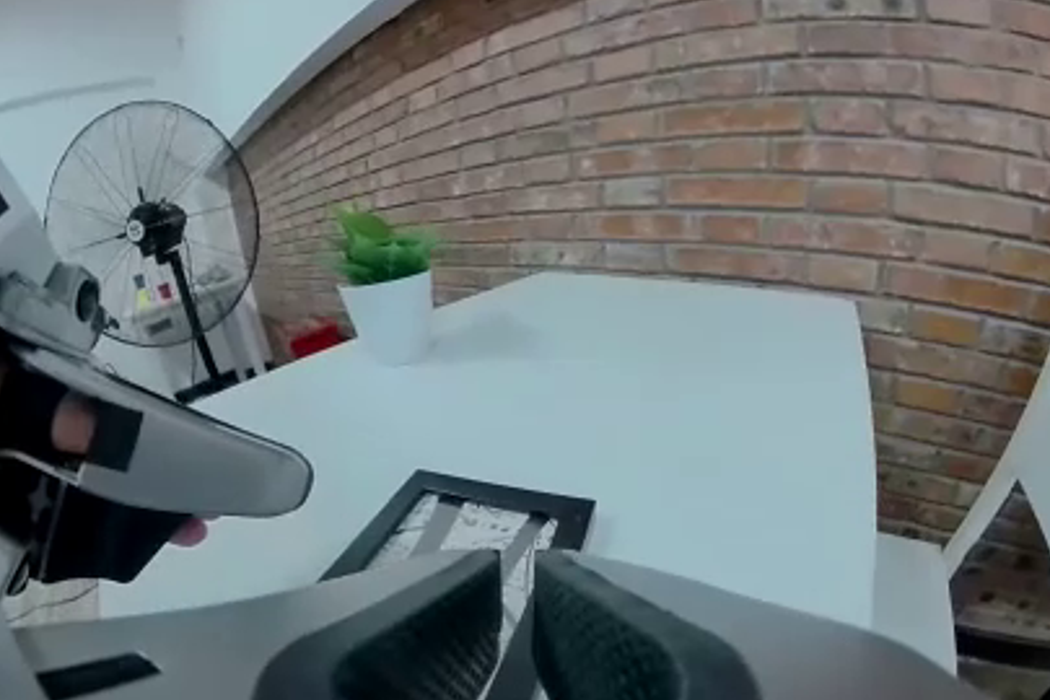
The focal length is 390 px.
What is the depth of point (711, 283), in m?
0.627
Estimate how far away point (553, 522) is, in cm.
17.9
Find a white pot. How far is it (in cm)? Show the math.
Location: (395, 312)
Edges: (356, 327), (428, 316)
Apparent size = sqrt((428 - 356)^2 + (327 - 316)^2) = 73 px
True size: about 8.2 cm
Depth = focal length * true size / apparent size = 390 * 8.2 / 73 = 43.8 cm
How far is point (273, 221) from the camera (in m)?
1.761
